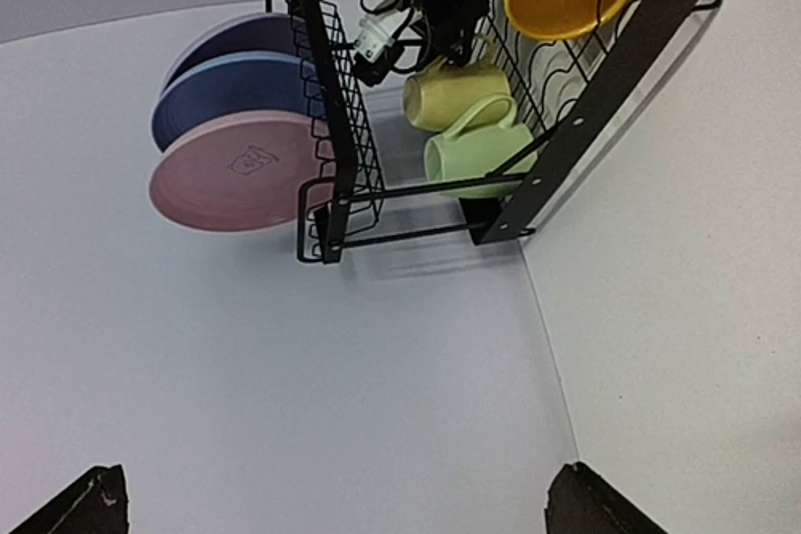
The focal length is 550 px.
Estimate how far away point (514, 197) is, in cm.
50.9
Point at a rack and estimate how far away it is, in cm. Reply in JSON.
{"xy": [574, 112], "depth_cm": 38.6}
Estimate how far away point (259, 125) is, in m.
0.43
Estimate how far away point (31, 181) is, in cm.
68.5
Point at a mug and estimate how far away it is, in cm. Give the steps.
Position in the image: (443, 90)
Edges: (404, 108), (497, 68)
Size in the image = √((497 − 404)² + (108 − 68)²) = 101 px
Actual size ≈ 11.2 cm
Distance from the camera = focal length × actual size / size in the image = 550 × 11.2 / 101 = 61.0 cm
